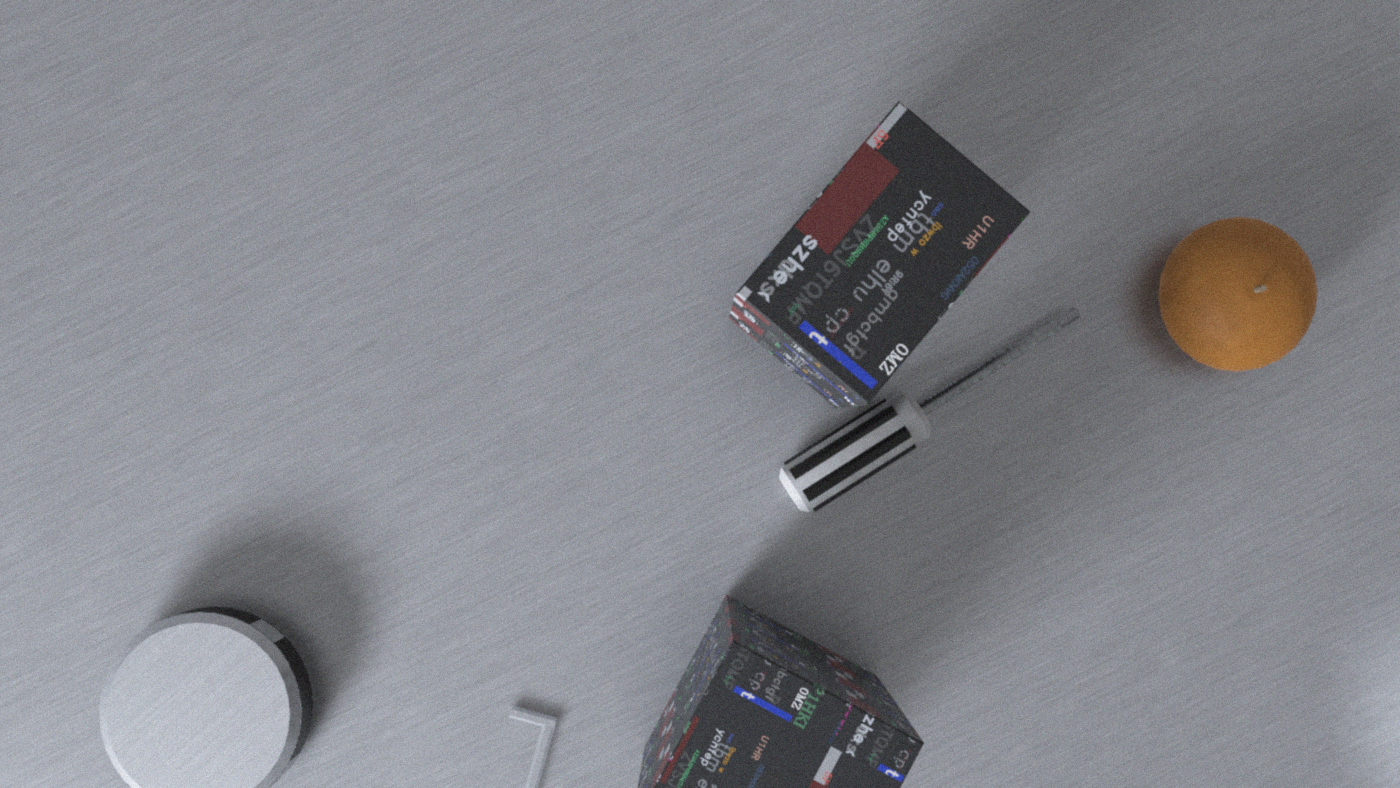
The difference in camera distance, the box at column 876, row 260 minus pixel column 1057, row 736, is -16.5 centimetres.
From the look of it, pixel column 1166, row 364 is 88.8 centimetres from the camera.
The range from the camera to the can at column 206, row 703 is 85.1 centimetres.
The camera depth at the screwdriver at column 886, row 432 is 86.4 centimetres.
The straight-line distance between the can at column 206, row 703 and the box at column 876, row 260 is 34.8 centimetres.
